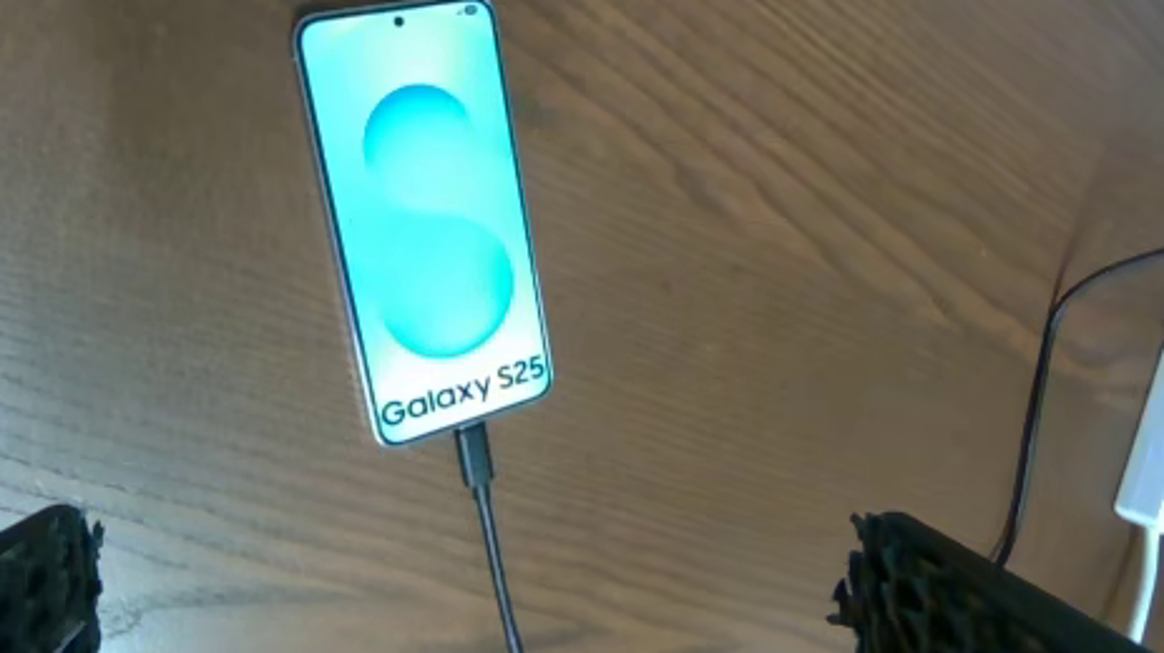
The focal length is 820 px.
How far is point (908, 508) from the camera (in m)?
0.42
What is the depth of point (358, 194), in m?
0.27
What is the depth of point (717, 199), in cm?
34.0
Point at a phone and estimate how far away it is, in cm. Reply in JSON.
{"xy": [406, 101], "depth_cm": 26.7}
